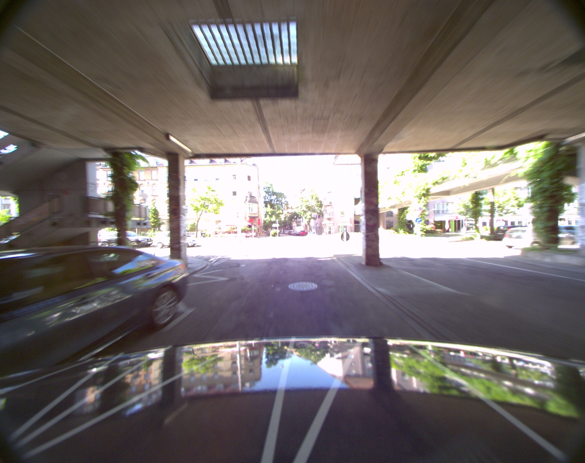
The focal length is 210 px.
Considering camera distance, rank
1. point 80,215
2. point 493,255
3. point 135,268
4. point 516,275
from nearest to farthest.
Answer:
point 135,268
point 516,275
point 80,215
point 493,255

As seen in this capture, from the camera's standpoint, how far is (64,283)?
2.26 m

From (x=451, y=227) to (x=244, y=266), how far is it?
4940 centimetres

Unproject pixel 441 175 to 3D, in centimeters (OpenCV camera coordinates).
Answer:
(1155, -457, 1607)

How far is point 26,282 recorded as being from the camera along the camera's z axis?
6.44 feet

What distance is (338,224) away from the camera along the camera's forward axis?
44117mm

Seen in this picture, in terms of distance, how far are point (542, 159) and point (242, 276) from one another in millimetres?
14221

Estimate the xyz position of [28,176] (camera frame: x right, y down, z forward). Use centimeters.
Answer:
(-1187, -257, 921)

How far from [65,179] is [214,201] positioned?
79.3ft

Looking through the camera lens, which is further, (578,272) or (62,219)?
(62,219)

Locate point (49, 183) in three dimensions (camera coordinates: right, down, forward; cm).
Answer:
(-1177, -241, 988)

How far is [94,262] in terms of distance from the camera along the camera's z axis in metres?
2.67

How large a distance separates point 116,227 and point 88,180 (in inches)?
130

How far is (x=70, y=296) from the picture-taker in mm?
2534

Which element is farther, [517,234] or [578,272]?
[517,234]

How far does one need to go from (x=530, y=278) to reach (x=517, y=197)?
37003mm

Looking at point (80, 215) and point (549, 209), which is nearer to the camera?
point (80, 215)

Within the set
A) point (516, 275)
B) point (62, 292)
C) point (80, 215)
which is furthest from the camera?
point (80, 215)

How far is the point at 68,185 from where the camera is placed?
387 inches

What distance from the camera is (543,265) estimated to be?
27.9 feet

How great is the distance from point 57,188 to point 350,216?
1633 inches

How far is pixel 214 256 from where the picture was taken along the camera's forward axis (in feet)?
45.4

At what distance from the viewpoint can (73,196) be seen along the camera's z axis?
9859 millimetres
